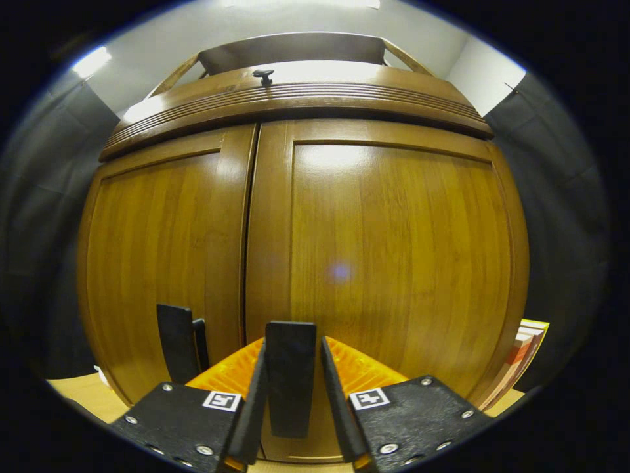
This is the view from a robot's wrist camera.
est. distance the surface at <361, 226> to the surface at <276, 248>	6.9 cm
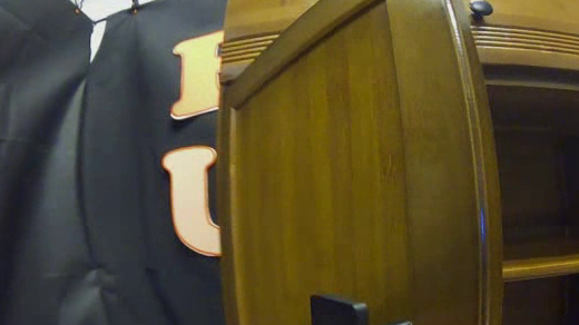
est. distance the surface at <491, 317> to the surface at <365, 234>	8.7 cm
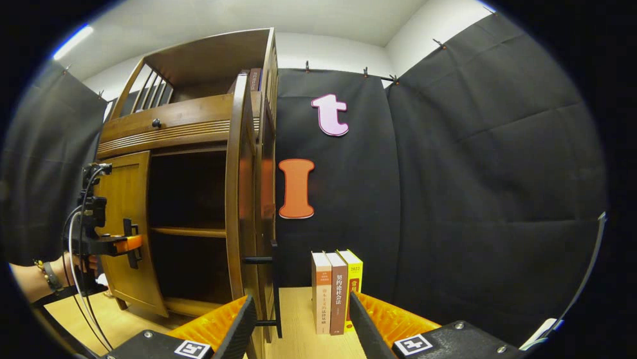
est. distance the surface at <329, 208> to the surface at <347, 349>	73.3 cm
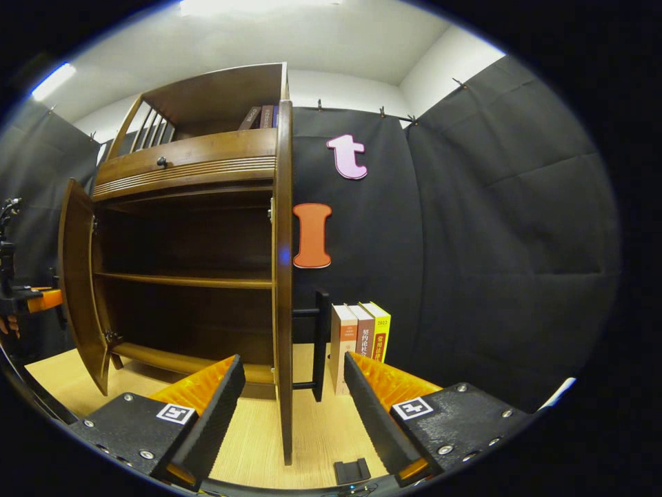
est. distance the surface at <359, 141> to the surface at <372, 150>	8.6 cm
